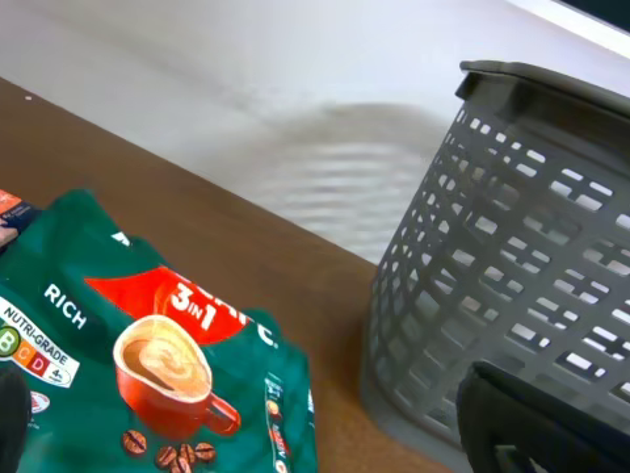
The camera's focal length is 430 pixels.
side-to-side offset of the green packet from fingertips Left by 45 millimeters
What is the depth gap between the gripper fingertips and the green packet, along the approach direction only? 91 millimeters
